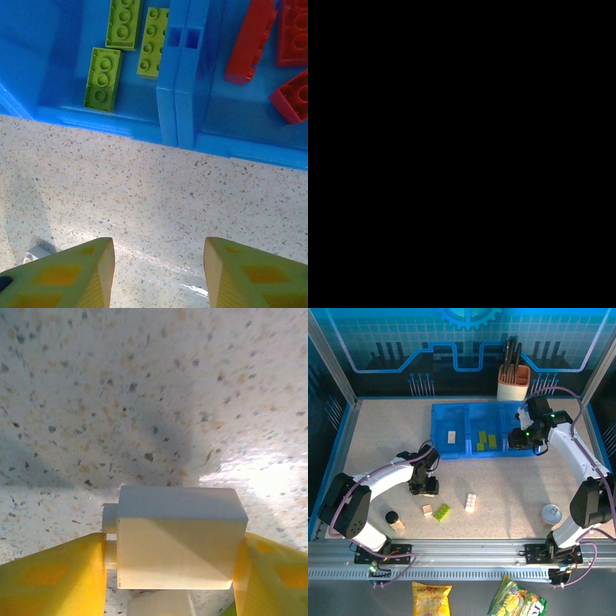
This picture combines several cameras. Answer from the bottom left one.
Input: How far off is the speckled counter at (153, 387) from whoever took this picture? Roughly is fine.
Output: 10 cm
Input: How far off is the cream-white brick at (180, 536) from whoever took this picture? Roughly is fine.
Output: 8 cm
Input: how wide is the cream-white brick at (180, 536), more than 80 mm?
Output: nope
